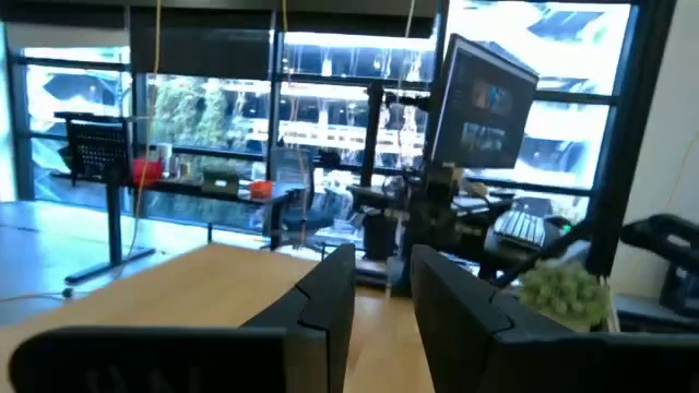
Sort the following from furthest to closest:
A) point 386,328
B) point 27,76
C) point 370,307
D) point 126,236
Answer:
1. point 27,76
2. point 126,236
3. point 370,307
4. point 386,328

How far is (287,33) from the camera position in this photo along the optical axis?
2778 mm

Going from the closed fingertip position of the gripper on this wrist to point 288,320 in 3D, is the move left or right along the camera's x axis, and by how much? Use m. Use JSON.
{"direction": "left", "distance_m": 0.021}

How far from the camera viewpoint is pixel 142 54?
9.683 feet

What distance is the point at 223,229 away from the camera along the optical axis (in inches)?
125.68

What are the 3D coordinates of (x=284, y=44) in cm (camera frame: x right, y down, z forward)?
(-53.9, -123.6, 280.2)

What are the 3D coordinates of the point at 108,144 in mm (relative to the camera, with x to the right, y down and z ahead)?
(-1425, -322, 2050)

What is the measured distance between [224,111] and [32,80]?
183.5 cm

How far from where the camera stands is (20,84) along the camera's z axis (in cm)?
314.4

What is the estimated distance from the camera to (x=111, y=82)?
3.057 m

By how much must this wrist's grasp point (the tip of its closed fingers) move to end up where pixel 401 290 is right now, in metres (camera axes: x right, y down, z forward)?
(0.089, 0.166, 0.608)

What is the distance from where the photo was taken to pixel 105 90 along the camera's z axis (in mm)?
3079

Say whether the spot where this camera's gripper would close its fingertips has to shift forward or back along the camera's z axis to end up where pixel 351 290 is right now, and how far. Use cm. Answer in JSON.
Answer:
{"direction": "back", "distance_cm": 2.5}

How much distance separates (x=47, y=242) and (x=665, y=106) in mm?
4347

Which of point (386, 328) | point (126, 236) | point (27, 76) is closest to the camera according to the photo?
point (386, 328)

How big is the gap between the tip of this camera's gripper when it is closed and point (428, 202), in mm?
486

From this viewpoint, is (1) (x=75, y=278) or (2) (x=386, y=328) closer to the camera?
(2) (x=386, y=328)

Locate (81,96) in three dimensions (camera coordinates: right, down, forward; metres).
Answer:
(-2.415, -0.918, 3.118)

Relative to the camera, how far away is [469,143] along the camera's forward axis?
90.9 centimetres

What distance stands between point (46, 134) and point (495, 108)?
12.937ft

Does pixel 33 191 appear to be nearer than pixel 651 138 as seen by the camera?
No

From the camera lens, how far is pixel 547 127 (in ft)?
8.629

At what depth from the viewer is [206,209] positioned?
10.423 ft

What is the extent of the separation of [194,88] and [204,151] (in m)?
0.521

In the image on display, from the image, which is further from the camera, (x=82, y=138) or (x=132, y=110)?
(x=132, y=110)

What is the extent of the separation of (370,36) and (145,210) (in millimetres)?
2530

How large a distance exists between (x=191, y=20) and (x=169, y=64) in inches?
16.11
